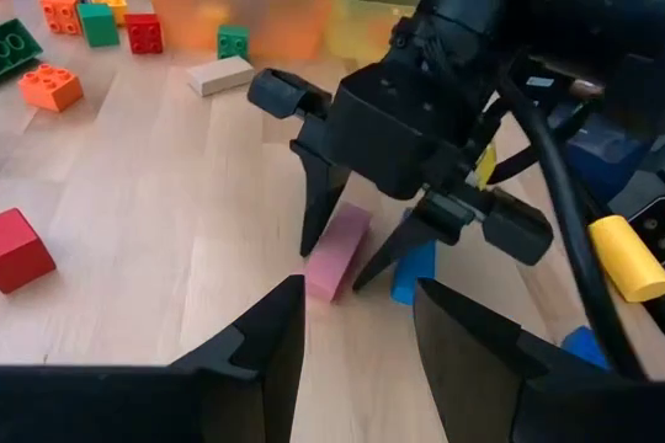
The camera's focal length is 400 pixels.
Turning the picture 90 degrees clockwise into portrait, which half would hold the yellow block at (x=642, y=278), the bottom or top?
Bottom
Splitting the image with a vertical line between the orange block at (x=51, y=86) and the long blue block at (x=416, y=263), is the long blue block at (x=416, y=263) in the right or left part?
Right
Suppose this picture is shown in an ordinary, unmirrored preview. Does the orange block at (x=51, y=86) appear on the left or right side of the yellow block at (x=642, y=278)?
Left
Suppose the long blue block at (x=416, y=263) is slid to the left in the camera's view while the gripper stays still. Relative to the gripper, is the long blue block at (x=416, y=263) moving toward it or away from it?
Toward it
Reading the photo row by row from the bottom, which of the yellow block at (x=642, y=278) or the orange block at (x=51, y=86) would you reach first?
The yellow block
